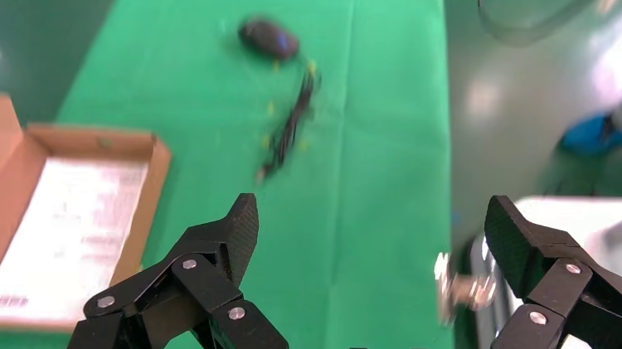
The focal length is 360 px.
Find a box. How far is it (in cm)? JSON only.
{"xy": [106, 164], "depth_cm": 51.0}
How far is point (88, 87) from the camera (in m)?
0.575
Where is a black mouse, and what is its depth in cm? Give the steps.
Location: (264, 36)
Edge pixels: (242, 25), (298, 52)
Span in pixels = sqrt((298 - 242)^2 + (52 - 25)^2) = 62 px
Actual span ≈ 10.6 cm
Depth = focal length * actual span / span in pixels = 360 * 10.6 / 62 = 61.5 cm
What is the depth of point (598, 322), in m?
0.100
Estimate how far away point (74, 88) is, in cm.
57.3
